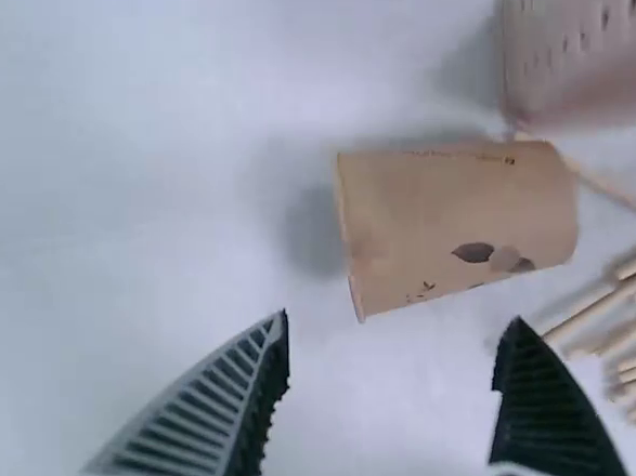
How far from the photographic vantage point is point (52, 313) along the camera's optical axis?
26.8 centimetres

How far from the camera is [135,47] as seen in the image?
243 millimetres

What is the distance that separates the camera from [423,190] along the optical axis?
0.576 ft

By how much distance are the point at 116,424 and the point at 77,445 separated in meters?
0.03

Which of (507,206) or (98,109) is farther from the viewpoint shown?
(98,109)

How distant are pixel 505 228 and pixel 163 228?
170 millimetres

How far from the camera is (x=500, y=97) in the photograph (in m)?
0.23

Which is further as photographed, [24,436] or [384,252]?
[24,436]

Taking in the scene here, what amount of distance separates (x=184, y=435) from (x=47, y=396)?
23.7cm

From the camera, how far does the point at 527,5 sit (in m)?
0.19

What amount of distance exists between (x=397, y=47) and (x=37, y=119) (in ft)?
0.61

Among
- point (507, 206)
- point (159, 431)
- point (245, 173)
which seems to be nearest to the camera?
point (159, 431)

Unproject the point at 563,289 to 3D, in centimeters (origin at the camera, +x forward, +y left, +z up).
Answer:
(23.0, -11.3, -2.4)

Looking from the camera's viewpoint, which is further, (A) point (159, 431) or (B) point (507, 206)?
(B) point (507, 206)

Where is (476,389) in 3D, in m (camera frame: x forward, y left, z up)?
(0.248, -0.078, -0.075)

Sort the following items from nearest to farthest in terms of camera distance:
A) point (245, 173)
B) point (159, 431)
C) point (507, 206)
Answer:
point (159, 431)
point (507, 206)
point (245, 173)

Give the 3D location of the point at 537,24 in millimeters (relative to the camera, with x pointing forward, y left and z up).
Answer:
(183, -81, 78)

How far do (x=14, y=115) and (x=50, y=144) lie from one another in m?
0.02

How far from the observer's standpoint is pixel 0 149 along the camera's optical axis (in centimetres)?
25.4

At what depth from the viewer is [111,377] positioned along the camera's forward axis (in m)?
0.28

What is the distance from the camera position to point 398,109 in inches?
9.42

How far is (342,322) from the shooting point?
0.26 meters

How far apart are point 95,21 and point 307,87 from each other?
11.0cm
